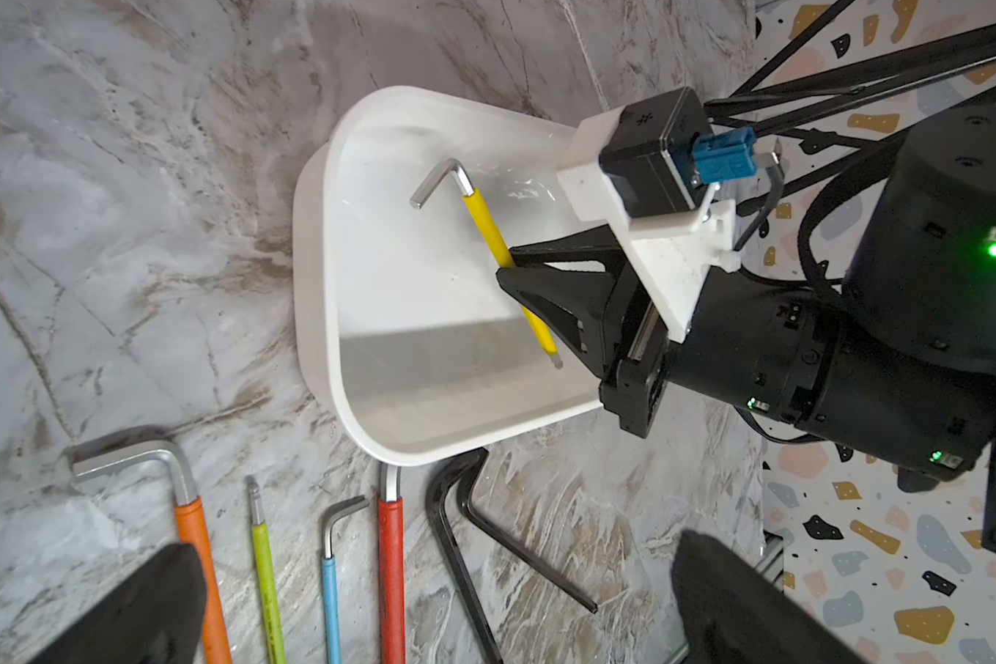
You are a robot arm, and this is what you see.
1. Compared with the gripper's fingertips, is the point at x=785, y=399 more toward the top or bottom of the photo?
The point at x=785, y=399 is nearer the top of the photo than the gripper's fingertips.
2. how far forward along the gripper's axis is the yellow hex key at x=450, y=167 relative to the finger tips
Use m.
Still 0.208m.
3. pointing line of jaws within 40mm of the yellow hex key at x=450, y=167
Yes
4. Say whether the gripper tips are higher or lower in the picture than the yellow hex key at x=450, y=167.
In the picture, the gripper tips appear lower than the yellow hex key at x=450, y=167.
